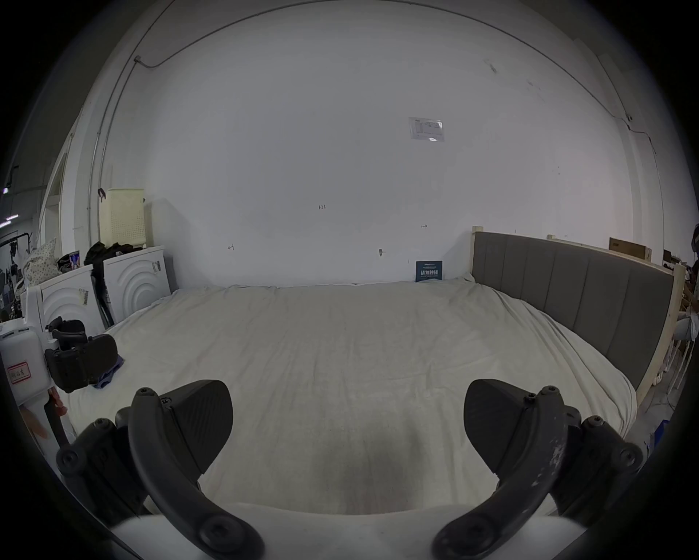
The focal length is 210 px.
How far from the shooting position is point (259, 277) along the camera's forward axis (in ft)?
4.17

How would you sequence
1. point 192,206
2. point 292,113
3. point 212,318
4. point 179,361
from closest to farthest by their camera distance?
point 179,361 < point 212,318 < point 292,113 < point 192,206

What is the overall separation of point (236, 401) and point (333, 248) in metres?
0.99

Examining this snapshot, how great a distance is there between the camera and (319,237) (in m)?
1.21

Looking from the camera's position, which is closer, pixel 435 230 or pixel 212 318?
pixel 212 318

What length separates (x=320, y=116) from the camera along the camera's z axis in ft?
3.29

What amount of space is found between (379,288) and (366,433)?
2.714 feet

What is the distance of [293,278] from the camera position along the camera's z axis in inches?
49.95

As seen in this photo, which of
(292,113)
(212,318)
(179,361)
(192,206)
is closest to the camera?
(179,361)

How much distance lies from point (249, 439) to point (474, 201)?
1524mm

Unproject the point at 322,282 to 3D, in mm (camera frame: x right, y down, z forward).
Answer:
(-172, 12, 1272)

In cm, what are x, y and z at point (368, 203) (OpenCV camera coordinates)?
(10.9, -45.2, 115.1)

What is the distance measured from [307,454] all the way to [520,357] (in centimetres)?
55.3

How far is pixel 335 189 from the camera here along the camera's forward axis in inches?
44.57

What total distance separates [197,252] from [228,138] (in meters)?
0.84

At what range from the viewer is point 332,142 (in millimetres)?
1054

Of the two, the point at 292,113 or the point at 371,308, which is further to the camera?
the point at 292,113

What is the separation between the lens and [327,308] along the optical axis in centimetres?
85.3

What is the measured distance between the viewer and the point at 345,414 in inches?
13.45

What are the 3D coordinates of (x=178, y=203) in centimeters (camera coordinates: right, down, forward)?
(-131.0, -59.1, 114.6)

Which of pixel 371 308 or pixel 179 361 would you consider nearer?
pixel 179 361

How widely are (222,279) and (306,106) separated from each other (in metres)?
1.29

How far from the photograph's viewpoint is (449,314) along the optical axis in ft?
2.31
